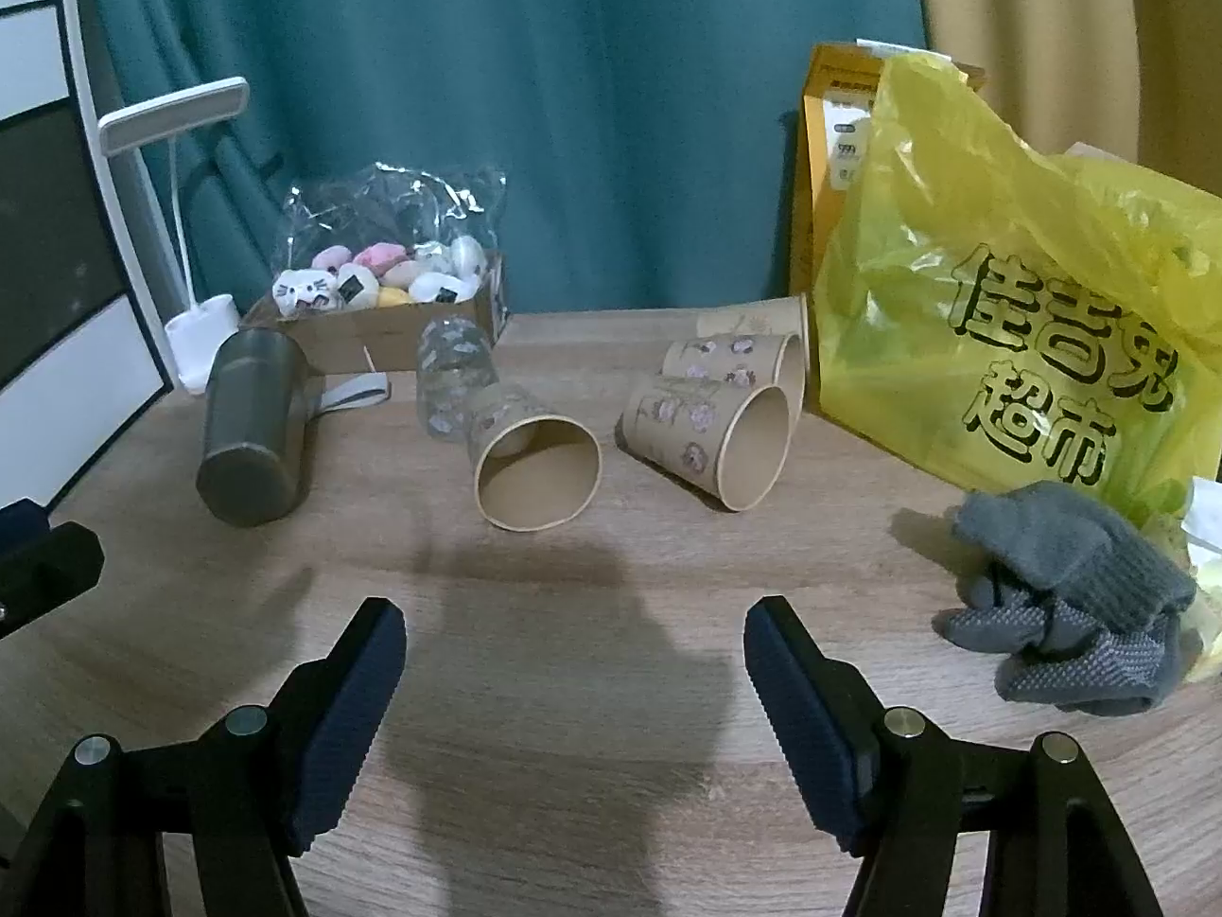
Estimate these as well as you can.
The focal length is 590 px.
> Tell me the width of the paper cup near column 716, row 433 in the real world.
approx. 6.0 centimetres
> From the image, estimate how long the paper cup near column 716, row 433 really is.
approx. 9.8 centimetres
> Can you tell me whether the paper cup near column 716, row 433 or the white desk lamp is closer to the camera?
the paper cup
